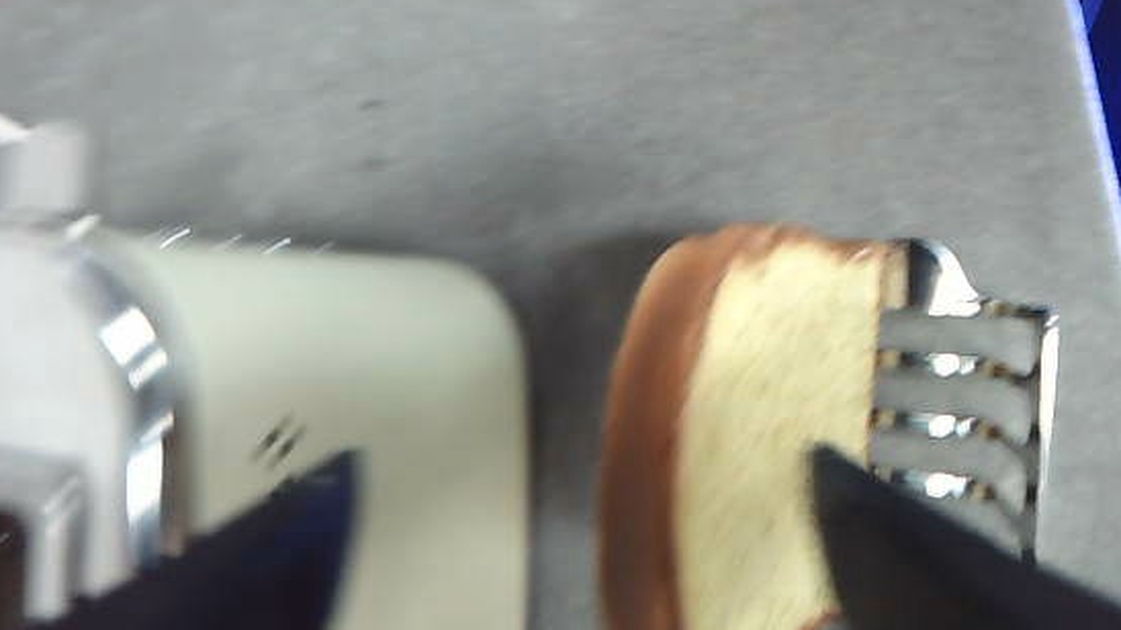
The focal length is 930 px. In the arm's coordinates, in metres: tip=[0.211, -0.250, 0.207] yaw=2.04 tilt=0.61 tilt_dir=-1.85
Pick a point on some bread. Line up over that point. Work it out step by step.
Bread: at (751, 473)
Where the gripper would land: (583, 475)
Error right in the picture: about -0.005 m, ignoring height (the point only appears right of the landing spot because of the viewpoint)
Error up in the picture: about -0.013 m
Picture right, in the arm's axes = (cos(yaw), sin(yaw)) = (cos(2.04), sin(2.04)) = (-0.452, 0.892)
Picture up, in the arm's axes = (-sin(yaw), cos(yaw)) = (-0.892, -0.452)
Move = error right * picture right + error up * picture up = -0.005 * (-0.452, 0.892) + (-0.013) * (-0.892, -0.452) = (0.014, 0.001) m
New position = tip + move = (0.211, -0.250) + (0.014, 0.001) = (0.225, -0.249) m
Distance to move = sqrt(0.014^2 + 0.001^2) = 0.014 m
Lined up to begin with (within 0.02 m)? 0.014 < 0.02, so yes
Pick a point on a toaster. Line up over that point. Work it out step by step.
Toaster: at (367, 412)
Where the gripper would land: (583, 475)
Error right in the picture: about -0.103 m
Error up in the picture: about 0.000 m
Picture right, in the arm's axes = (cos(yaw), sin(yaw)) = (cos(2.04), sin(2.04)) = (-0.452, 0.892)
Picture up, in the arm's axes = (-sin(yaw), cos(yaw)) = (-0.892, -0.452)
Move = error right * picture right + error up * picture up = -0.103 * (-0.452, 0.892) + 0.000 * (-0.892, -0.452) = (0.047, -0.092) m
New position = tip + move = (0.211, -0.250) + (0.047, -0.092) = (0.258, -0.342) m
Distance to move = sqrt(0.047^2 + (-0.092)^2) = 0.103 m
Lined up to begin with (within 0.02 m)? 0.103 >= 0.02, so no
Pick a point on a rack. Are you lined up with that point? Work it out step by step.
Rack: at (966, 389)
Where the gripper would land: (583, 475)
Error right in the picture: about 0.033 m
Error up in the picture: about 0.001 m
Picture right, in the arm's axes = (cos(yaw), sin(yaw)) = (cos(2.04), sin(2.04)) = (-0.452, 0.892)
Picture up, in the arm's axes = (-sin(yaw), cos(yaw)) = (-0.892, -0.452)
Move = error right * picture right + error up * picture up = 0.033 * (-0.452, 0.892) + 0.001 * (-0.892, -0.452) = (-0.016, 0.029) m
New position = tip + move = (0.211, -0.250) + (-0.016, 0.029) = (0.195, -0.221) m
Distance to move = sqrt((-0.016)^2 + 0.029^2) = 0.033 m
Lined up (within 0.02 m)? 0.033 >= 0.02, so no
